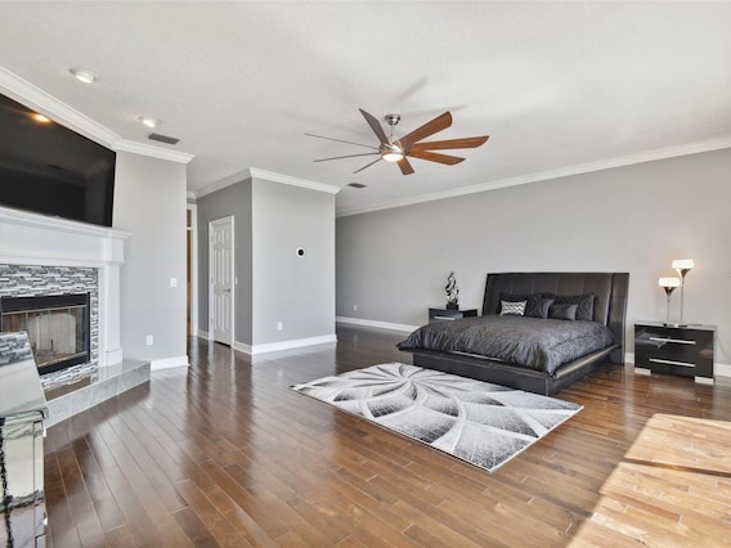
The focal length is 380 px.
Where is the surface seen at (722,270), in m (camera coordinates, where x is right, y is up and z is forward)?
(4.22, 0.04, 4.62)

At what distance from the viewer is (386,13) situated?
7.58 feet

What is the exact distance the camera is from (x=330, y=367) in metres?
4.95

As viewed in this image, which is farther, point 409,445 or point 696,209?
point 696,209

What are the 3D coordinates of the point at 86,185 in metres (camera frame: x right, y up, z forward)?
(-2.83, 0.89, 3.85)

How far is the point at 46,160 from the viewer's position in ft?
10.9

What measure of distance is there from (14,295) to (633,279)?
270 inches

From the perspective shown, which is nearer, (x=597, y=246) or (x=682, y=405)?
(x=682, y=405)

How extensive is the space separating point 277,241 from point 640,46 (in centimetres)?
483

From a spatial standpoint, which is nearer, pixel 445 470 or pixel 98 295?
pixel 445 470

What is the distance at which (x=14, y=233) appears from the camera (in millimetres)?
3050

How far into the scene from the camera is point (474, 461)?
247 centimetres

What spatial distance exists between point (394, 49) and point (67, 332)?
398cm

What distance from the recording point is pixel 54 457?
2462 mm

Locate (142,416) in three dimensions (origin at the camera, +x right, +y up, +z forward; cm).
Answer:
(-188, -120, 321)

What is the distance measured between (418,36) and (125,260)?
397 centimetres

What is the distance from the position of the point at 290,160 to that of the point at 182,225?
65.7 inches

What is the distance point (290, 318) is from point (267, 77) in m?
3.95

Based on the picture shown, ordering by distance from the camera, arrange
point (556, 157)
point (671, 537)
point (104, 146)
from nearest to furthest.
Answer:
point (671, 537) < point (104, 146) < point (556, 157)

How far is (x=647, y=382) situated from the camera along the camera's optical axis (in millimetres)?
4349

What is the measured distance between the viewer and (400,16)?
2336 millimetres

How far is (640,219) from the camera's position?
5191 millimetres

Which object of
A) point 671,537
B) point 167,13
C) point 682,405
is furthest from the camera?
point 682,405
